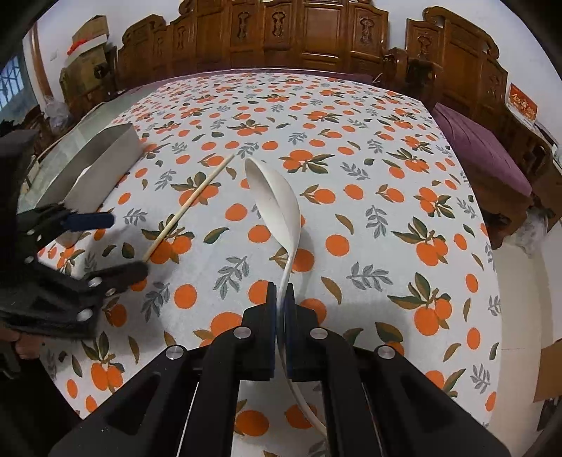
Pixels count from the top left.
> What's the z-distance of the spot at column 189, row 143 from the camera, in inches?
11.1in.
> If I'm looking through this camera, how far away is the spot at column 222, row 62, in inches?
About 38.7in.
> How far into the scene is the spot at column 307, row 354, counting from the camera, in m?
Roughly 0.072m.
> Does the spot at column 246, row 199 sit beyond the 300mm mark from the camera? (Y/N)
N
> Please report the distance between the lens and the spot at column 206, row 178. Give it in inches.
Roughly 9.1in.
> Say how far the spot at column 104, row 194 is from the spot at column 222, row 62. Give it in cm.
roughly 128.2cm
